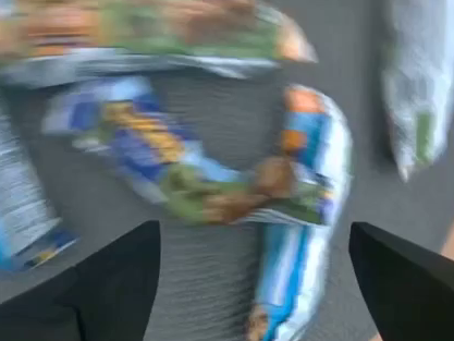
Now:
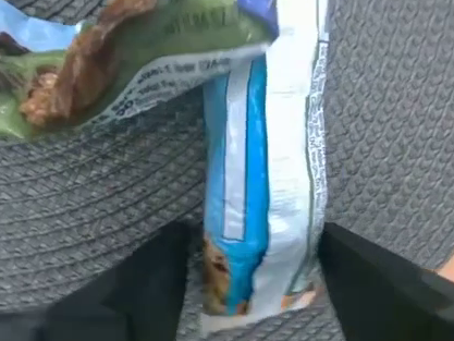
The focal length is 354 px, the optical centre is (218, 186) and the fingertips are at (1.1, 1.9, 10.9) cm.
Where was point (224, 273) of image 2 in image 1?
[265, 324]
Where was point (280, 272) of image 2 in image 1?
[291, 329]
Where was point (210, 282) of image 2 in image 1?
[255, 327]
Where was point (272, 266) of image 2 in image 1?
[290, 324]
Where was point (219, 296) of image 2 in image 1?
[259, 336]
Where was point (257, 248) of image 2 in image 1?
[284, 312]
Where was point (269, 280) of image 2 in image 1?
[285, 332]
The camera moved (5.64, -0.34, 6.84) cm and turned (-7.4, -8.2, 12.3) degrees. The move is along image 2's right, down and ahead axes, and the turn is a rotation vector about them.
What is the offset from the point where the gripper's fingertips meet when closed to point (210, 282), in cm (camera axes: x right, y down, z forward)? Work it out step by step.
Same point in image 1: (255, 327)
Lens distortion: small
Without the rotation = (255, 327) rotated by (7.4, 8.2, -12.3) degrees = (329, 264)
Disparity in x = 329 − 210 = 119 px
Pixels from centre = 329 − 218 = 111 px
Depth = (focal length × move right − pixels from centre × move ahead) / disparity = (354 × 5.64 − 111 × 6.84) / 119 = (1996.56 − 759.24) / 119 = 1237.32 / 119 = 10.4 cm
Right of the camera = (x − centre x) × depth / focal length = (210 − 218) × 10.4 / 354 = -0.2 cm
Down from the camera = (y − centre y) × depth / focal length = (282 − 186) × 10.4 / 354 = 2.8 cm
From the fingertips = (right, down, depth) − fingertips = (-0.2, 2.8, 10.4) − (1.1, 1.9, 10.9) = (-1.3, 0.9, -0.5) cm
Between the fingers? yes
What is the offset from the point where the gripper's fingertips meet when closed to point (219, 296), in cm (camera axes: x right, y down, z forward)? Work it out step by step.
Same point in image 1: (259, 336)
Lens distortion: small
Without the rotation = (259, 336) rotated by (7.4, 8.2, -12.3) degrees = (335, 272)
Disparity in x = 335 − 219 = 116 px
Pixels from centre = 335 − 218 = 117 px
Depth = (focal length × move right − pixels from centre × move ahead) / disparity = (354 × 5.64 − 117 × 6.84) / 116 = (1996.56 − 800.28) / 116 = 1196.28 / 116 = 10.3 cm
Right of the camera = (x − centre x) × depth / focal length = (219 − 218) × 10.3 / 354 = 0.0 cm
Down from the camera = (y − centre y) × depth / focal length = (296 − 186) × 10.3 / 354 = 3.2 cm
From the fingertips = (right, down, depth) − fingertips = (0.0, 3.2, 10.3) − (1.1, 1.9, 10.9) = (-1.1, 1.3, -0.6) cm
Between the fingers? maybe
